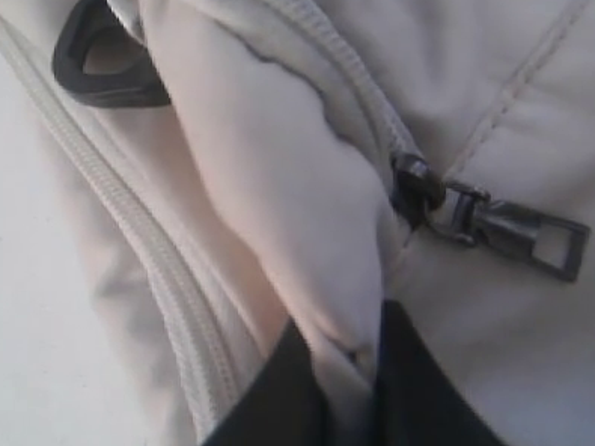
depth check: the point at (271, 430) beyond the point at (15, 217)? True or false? false
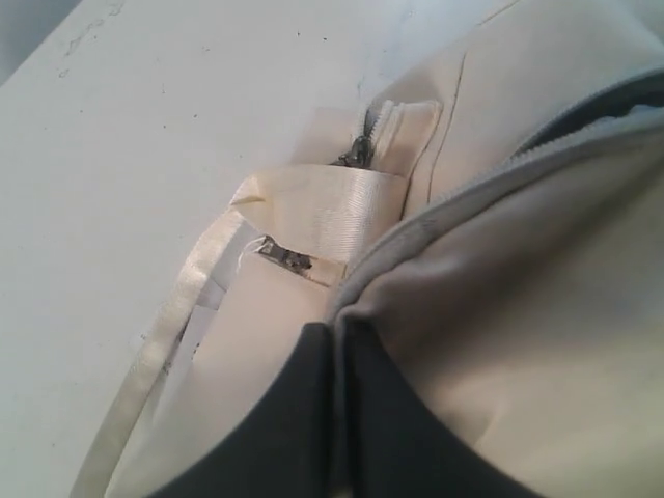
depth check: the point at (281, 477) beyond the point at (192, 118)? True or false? false
